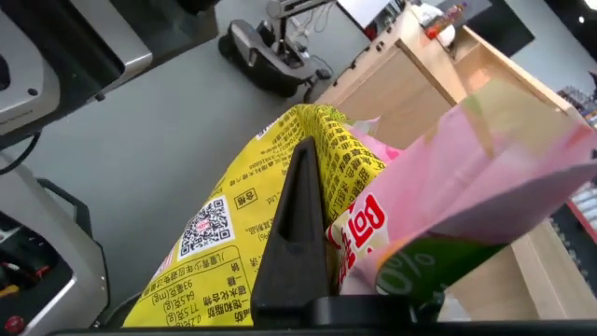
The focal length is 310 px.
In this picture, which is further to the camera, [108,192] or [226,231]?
[108,192]

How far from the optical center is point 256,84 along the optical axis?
2081mm

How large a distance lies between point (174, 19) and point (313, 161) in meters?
0.414

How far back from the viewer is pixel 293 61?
2.220 m

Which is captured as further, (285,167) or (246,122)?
(246,122)

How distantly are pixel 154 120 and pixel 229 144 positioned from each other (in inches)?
15.07

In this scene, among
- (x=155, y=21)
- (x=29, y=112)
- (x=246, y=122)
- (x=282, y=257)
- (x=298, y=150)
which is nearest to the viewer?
(x=282, y=257)

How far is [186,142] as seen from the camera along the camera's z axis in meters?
1.404

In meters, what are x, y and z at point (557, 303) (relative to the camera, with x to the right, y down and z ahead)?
(0.289, 0.151, 0.334)

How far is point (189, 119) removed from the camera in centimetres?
149.7

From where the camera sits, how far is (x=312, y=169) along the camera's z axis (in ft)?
0.335

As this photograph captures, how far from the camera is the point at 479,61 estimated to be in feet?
5.207

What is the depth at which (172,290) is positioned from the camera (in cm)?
11.8

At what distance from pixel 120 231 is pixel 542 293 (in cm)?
110.2

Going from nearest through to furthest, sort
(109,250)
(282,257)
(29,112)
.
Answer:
1. (282,257)
2. (29,112)
3. (109,250)

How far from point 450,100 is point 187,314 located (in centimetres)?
83.8

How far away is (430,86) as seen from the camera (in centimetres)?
79.2

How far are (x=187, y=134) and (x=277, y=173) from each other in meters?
1.403

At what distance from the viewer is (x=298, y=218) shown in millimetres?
88

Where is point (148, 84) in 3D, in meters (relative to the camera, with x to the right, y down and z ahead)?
(-0.701, -0.393, 1.436)

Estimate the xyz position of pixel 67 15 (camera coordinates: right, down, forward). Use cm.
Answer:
(-22.9, -15.2, 30.1)

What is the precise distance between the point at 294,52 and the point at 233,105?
2.429 ft
